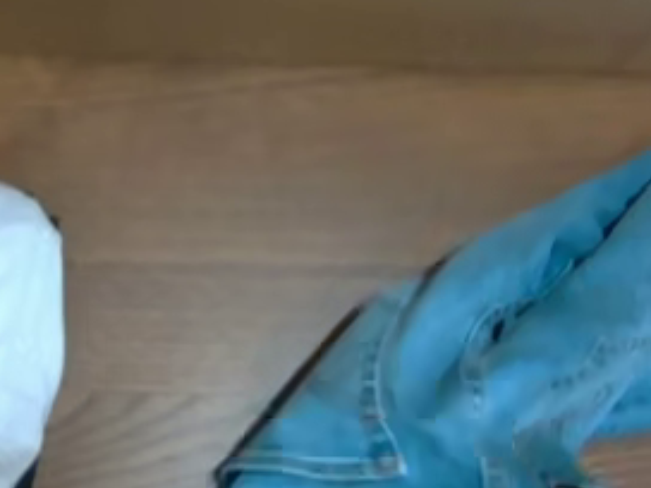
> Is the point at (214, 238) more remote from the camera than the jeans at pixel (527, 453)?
yep
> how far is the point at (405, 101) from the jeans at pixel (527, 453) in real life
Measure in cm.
The distance is about 27.6 centimeters.
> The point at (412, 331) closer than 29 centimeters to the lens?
nope
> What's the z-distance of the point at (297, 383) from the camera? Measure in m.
Somewhere near 0.509 meters.
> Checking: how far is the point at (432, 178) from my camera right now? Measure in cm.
58.8 centimeters from the camera.
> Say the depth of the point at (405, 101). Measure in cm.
It's 60.7 centimeters away.
